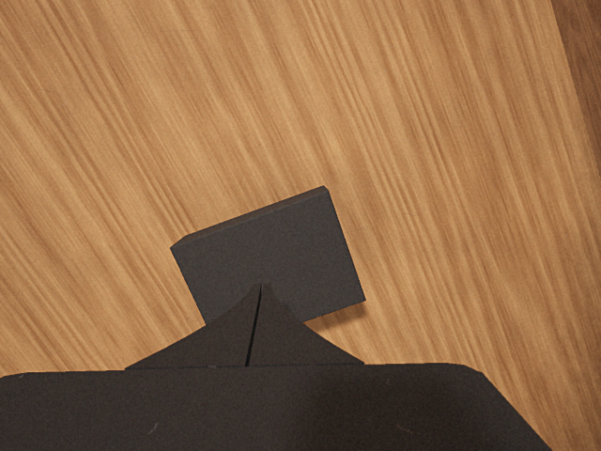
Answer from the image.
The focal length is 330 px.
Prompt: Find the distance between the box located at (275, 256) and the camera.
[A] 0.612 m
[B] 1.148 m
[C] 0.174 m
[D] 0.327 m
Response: C

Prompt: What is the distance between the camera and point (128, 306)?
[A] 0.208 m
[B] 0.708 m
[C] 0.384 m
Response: A

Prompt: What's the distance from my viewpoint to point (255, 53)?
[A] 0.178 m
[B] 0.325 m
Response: A

